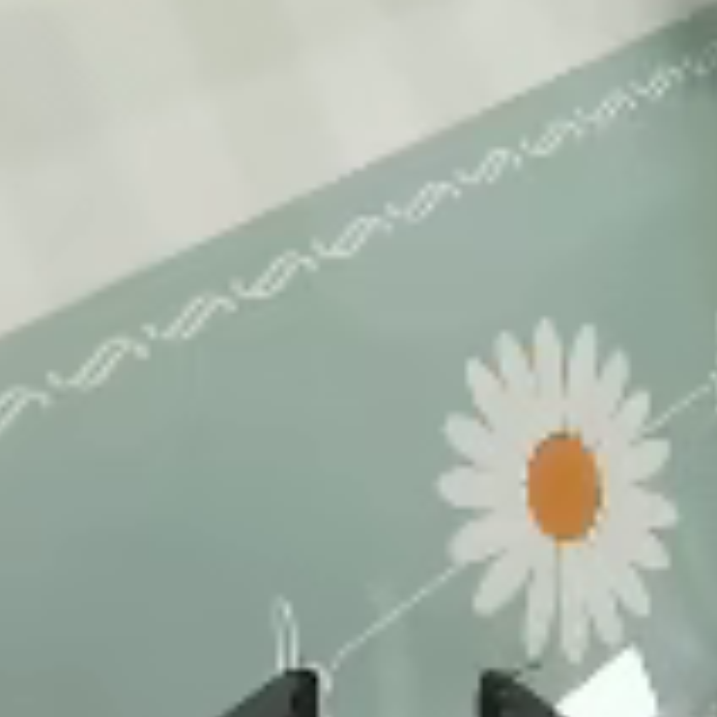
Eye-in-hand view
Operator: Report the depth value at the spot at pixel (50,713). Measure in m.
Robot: It's 0.431m away.
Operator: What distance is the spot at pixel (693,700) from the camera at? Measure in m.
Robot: It's about 0.599m away.
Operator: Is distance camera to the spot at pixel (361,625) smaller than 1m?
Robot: yes
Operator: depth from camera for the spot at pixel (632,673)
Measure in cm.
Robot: Close to 57.9cm.
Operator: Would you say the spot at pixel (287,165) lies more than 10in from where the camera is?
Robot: yes
